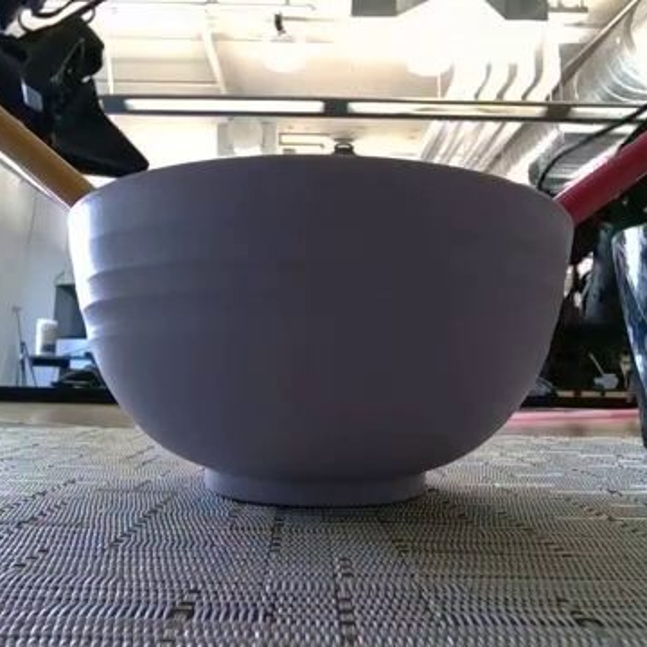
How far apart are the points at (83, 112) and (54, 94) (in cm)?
3.2
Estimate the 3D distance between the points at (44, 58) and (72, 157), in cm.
11.4
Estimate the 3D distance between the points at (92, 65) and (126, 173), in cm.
10.8
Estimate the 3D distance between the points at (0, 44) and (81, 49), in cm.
8.8
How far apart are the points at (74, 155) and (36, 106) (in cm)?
9.6
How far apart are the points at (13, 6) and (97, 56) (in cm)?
7.4
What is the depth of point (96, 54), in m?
0.527
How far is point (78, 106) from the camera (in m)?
0.468
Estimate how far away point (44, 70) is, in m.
0.412
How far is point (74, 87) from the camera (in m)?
0.465
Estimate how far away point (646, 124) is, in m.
0.523
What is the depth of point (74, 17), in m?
0.493
